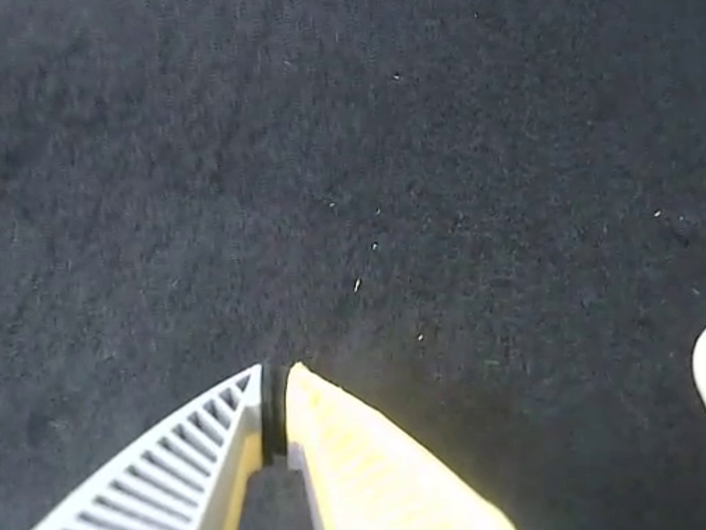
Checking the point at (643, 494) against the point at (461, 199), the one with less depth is the point at (643, 494).
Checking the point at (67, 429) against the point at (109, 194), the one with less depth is the point at (67, 429).
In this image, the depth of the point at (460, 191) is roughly 20.5 centimetres.
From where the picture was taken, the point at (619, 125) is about 21.7 centimetres away.
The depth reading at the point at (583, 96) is 22.1 centimetres.
